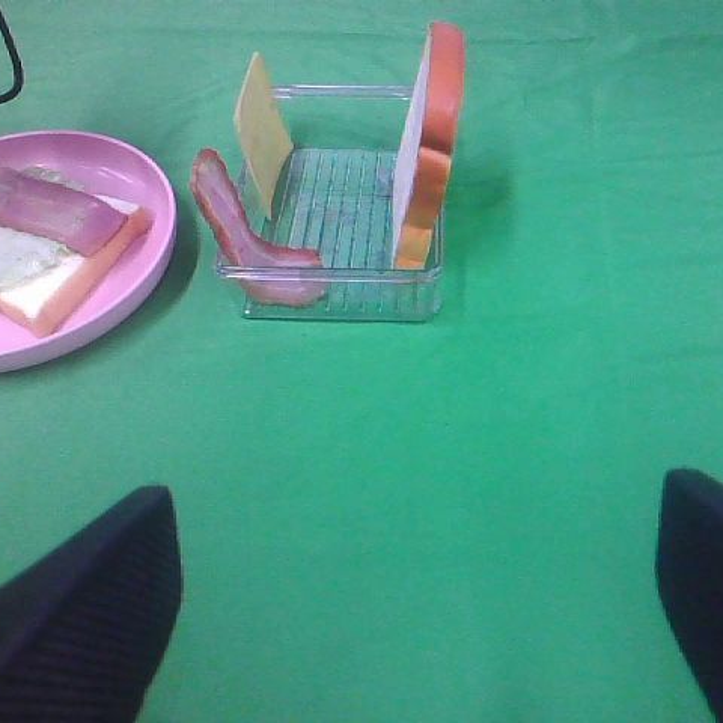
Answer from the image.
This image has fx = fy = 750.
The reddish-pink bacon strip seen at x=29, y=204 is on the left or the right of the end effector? left
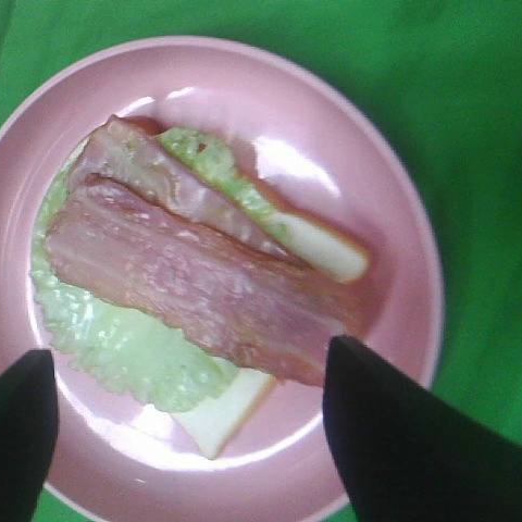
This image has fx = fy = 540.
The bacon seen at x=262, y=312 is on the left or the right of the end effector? right
